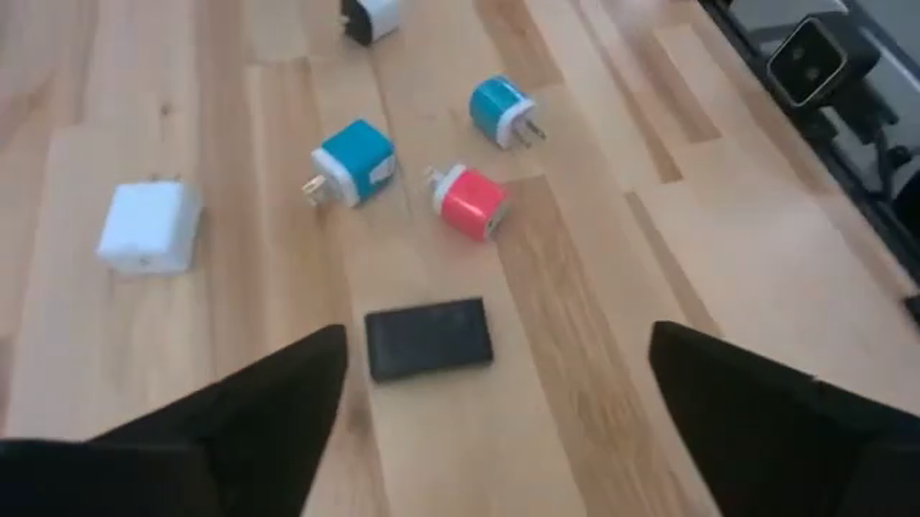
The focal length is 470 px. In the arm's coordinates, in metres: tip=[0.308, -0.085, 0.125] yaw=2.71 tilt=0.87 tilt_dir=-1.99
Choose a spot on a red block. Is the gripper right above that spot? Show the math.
Red block: at (472, 201)
Going straight down, the gripper lands at: (487, 440)
Offset right in the image ≈ -0.007 m
Offset up in the image ≈ 0.118 m
Image right, in the arm's axes = (cos(yaw), sin(yaw)) = (cos(2.71), sin(2.71)) = (-0.908, 0.418)
Image up, in the arm's axes = (-sin(yaw), cos(yaw)) = (-0.418, -0.908)
Move = offset right × image right + offset up × image up = -0.007 × (-0.908, 0.418) + 0.118 × (-0.418, -0.908) = (-0.043, -0.110) m
New position = tip + move = (0.308, -0.085) + (-0.043, -0.110) = (0.265, -0.195) m
Distance to move = √((-0.043)² + (-0.110)²) = 0.118 m
Lined up (within 0.02 m)? 0.118 ≥ 0.02, so no
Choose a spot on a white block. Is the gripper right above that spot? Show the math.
White block: at (148, 227)
Going straight down, the gripper lands at: (487, 440)
Offset right in the image ≈ -0.181 m
Offset up in the image ≈ 0.101 m
Image right, in the arm's axes = (cos(yaw), sin(yaw)) = (cos(2.71), sin(2.71)) = (-0.908, 0.418)
Image up, in the arm's axes = (-sin(yaw), cos(yaw)) = (-0.418, -0.908)
Move = offset right × image right + offset up × image up = -0.181 × (-0.908, 0.418) + 0.101 × (-0.418, -0.908) = (0.122, -0.167) m
New position = tip + move = (0.308, -0.085) + (0.122, -0.167) = (0.430, -0.252) m
Distance to move = √(0.122² + (-0.167)²) = 0.207 m
Lined up (within 0.02 m)? 0.207 ≥ 0.02, so no
